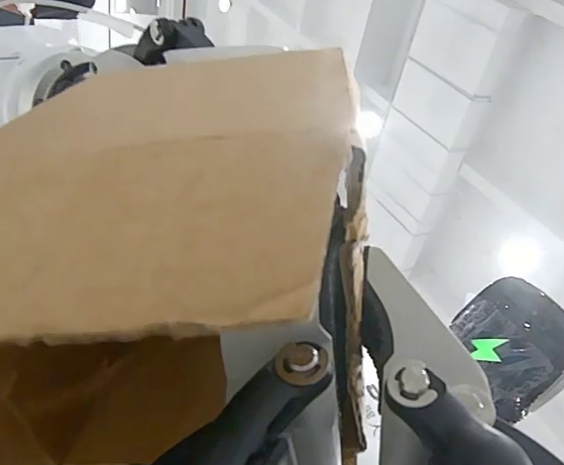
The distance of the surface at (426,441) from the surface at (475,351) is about 55.1 centimetres.
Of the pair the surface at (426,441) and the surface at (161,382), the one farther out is the surface at (161,382).
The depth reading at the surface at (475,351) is 57.1 centimetres.
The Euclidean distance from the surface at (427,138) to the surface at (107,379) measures 512.2 centimetres.
